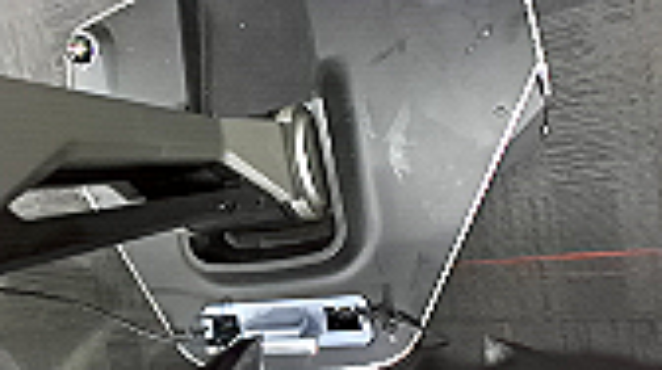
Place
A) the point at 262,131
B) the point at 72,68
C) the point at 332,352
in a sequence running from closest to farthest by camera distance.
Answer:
the point at 262,131 < the point at 332,352 < the point at 72,68

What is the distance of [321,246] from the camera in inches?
15.89

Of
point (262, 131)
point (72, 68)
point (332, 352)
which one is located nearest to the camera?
point (262, 131)

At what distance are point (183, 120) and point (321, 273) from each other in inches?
9.87

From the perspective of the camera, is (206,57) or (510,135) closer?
(510,135)

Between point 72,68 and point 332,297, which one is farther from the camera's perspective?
point 72,68

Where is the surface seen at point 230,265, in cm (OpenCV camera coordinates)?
(-11.0, 9.4, 41.6)

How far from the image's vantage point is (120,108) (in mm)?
185

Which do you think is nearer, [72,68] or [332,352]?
[332,352]

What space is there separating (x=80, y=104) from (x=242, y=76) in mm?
336

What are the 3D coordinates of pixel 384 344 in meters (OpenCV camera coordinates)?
(0.070, 0.176, 0.385)

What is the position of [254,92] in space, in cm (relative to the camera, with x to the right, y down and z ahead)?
(-9.2, -13.1, 47.1)

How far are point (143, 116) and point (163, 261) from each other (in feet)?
1.112

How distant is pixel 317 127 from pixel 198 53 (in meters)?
0.259

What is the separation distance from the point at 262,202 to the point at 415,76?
223 mm

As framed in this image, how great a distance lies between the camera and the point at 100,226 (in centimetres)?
17.4

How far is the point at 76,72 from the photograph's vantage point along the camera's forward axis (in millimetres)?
539

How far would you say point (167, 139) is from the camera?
0.211 m

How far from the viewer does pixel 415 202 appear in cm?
37.6

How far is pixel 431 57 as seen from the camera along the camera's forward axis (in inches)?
14.80

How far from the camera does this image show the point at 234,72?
0.487m

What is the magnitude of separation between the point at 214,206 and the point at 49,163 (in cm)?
11.4

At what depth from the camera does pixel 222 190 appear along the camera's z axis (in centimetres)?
27.1
